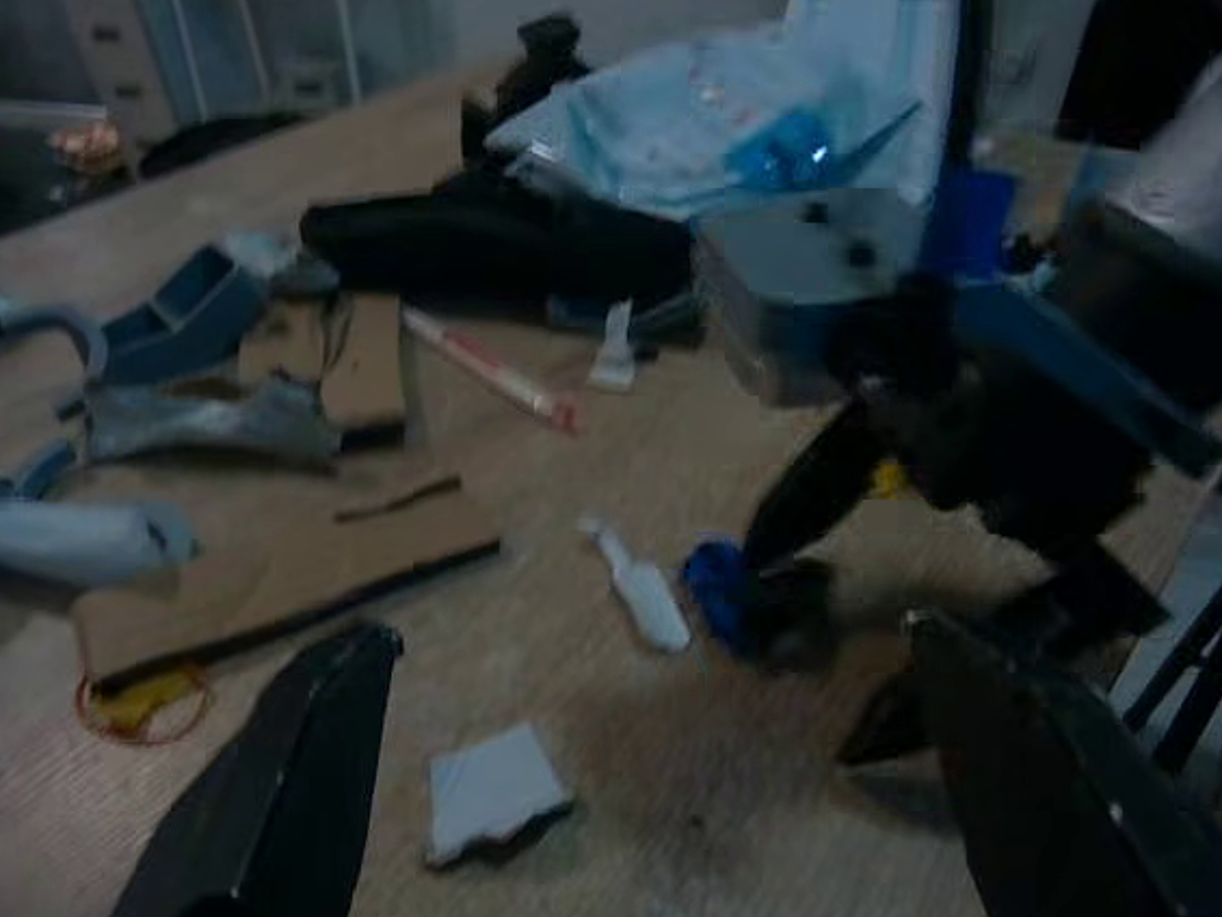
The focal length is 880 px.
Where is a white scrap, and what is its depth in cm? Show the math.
Pixel: (492, 788)
Endpoints: (429, 822), (556, 773)
Apparent size = √((556 − 429)² + (822 − 773)²) = 136 px
Real size ≈ 3.8 cm
Distance = focal length × real size ÷ apparent size = 880 × 3.8 ÷ 136 = 24.6 cm
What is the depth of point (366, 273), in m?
0.463
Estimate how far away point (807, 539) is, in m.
0.294
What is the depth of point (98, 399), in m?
0.372
